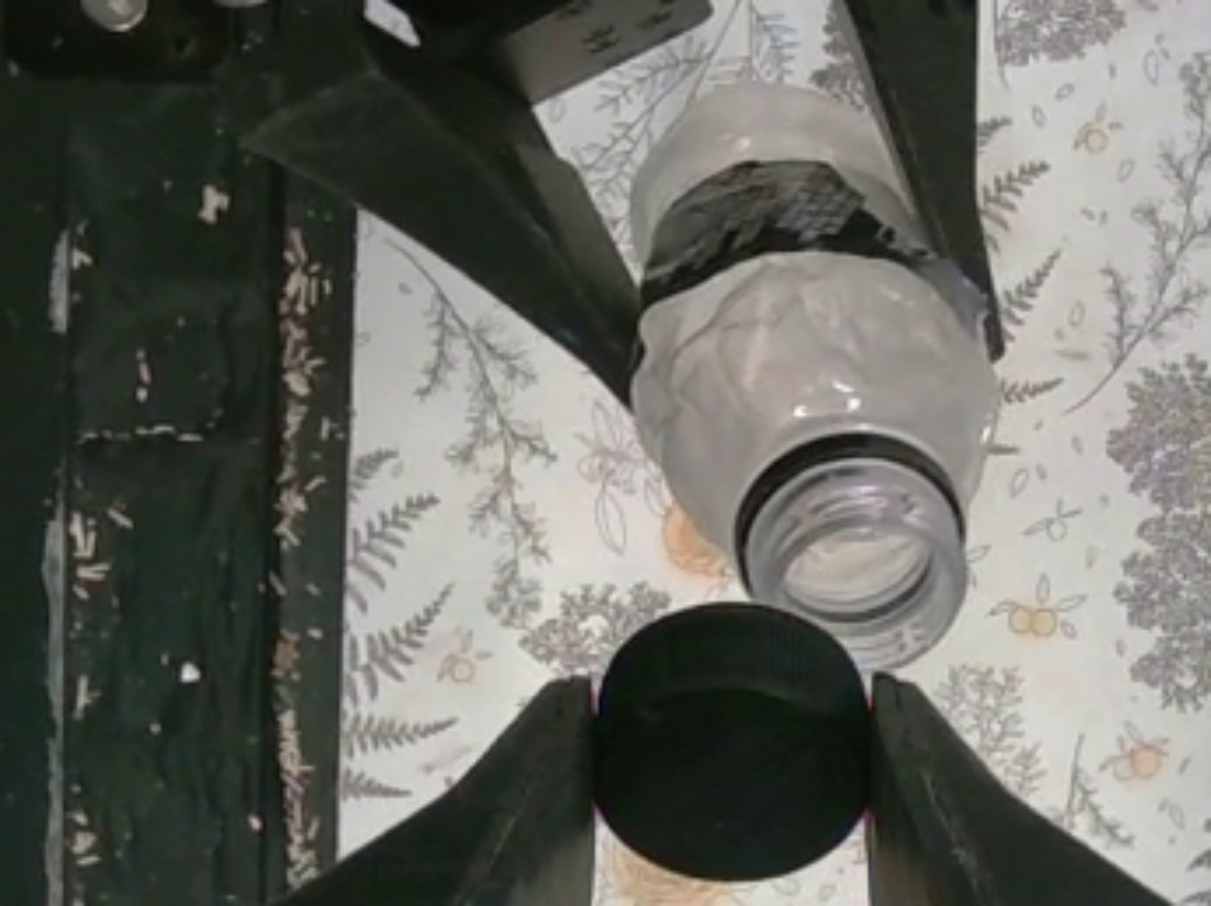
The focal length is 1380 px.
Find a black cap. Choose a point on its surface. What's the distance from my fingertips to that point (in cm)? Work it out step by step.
Where the fingertips would meet: at (737, 706), depth ≈ 14.9 cm
Black cap: at (733, 729), depth ≈ 13.8 cm
Ahead = object depth - fingertip depth = 13.8 - 14.9 = -1.1 cm
Right of the fingertips ≈ 0.0 cm
Down from the fingertips ≈ 0.1 cm
Straight-line distance = √(ahead² + right² + down²) = √((-1.1)² + 0.0² + 0.1²) = 1.1 cm
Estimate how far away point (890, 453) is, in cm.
18.9
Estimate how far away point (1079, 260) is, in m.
0.463
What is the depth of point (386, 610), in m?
0.443
